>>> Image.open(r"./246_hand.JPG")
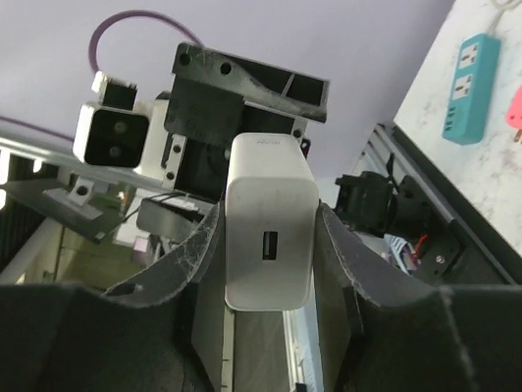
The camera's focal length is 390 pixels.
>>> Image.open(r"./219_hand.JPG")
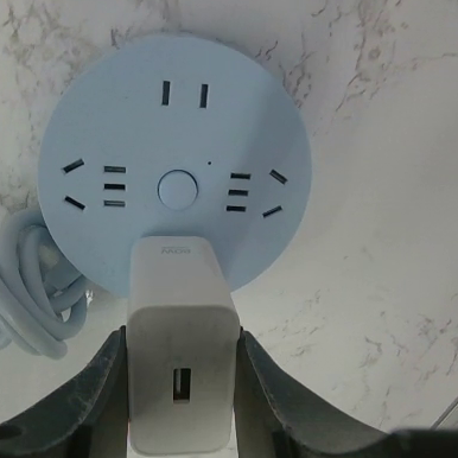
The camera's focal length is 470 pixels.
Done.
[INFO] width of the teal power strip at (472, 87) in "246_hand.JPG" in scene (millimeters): 57
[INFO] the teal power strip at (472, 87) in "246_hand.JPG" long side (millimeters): 164
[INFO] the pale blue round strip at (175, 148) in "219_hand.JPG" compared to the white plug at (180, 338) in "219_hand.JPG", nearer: white plug
